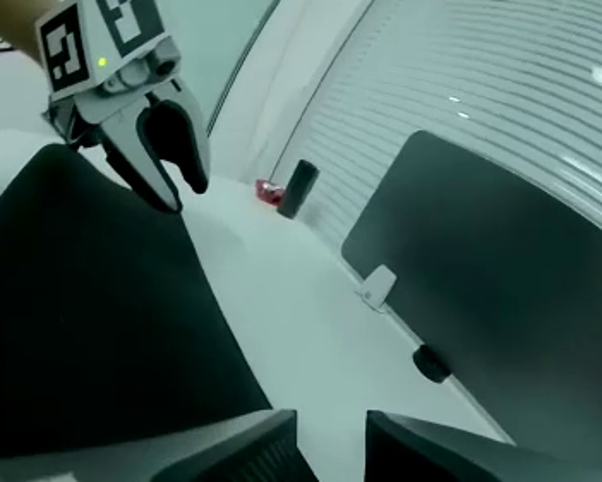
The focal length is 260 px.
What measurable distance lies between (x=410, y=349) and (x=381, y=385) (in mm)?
106

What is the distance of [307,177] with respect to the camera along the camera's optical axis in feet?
1.683

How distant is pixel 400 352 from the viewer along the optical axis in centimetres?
28.2

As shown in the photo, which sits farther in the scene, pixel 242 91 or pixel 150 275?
pixel 242 91

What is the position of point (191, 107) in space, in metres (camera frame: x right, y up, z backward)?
(-0.107, 0.131, -0.240)

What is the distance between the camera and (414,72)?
425 millimetres

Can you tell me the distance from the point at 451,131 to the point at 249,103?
1674mm

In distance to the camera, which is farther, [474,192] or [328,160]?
[328,160]

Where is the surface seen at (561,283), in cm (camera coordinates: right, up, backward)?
(26.3, -3.3, -18.6)

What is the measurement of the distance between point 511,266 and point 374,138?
1.104ft

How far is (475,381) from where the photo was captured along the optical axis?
23.0 cm

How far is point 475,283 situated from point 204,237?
13.04 inches

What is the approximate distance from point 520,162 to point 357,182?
0.903 feet

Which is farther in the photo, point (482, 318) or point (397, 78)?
point (397, 78)

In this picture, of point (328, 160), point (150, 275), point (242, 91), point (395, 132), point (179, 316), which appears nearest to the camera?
point (179, 316)

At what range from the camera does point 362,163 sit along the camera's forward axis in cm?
48.1

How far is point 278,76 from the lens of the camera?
5.682 feet

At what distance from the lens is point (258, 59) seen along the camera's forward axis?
1.453 metres

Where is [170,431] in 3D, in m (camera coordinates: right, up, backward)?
(-0.072, -0.096, -0.108)

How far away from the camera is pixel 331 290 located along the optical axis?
0.346 metres

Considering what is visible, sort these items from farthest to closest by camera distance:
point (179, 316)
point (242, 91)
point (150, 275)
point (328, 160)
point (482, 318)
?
point (242, 91), point (328, 160), point (482, 318), point (150, 275), point (179, 316)

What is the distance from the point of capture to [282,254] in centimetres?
38.0

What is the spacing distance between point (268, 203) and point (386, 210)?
0.281 meters
